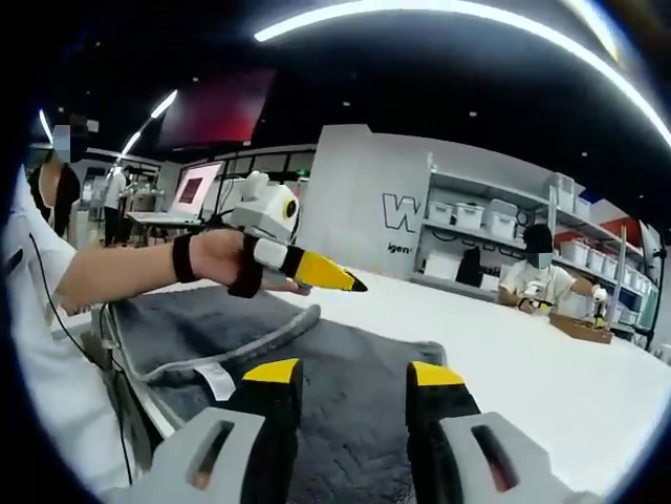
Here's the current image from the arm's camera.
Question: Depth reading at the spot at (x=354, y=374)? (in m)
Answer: 0.25 metres, roughly.

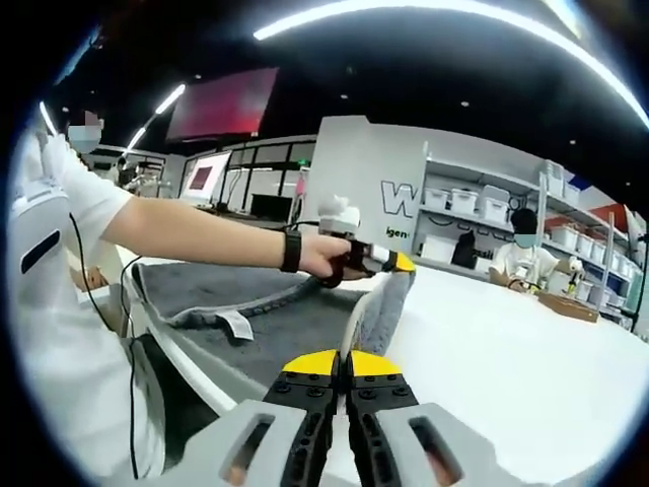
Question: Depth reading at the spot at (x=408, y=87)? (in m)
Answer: 1.92 metres, roughly.

